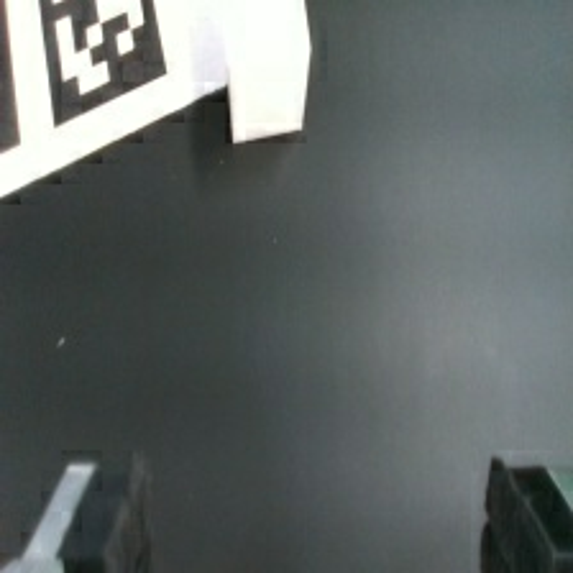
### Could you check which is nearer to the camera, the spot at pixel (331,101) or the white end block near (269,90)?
Pretty sure it's the white end block near (269,90).

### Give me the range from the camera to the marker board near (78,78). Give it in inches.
The depth is 7 inches.

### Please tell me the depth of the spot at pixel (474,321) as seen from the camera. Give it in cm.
16 centimetres from the camera.

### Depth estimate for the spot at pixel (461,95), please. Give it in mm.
That's 185 millimetres.

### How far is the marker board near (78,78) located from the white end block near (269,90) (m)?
I'd say 0.09 metres.

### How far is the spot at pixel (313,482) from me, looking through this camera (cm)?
It's about 15 centimetres away.

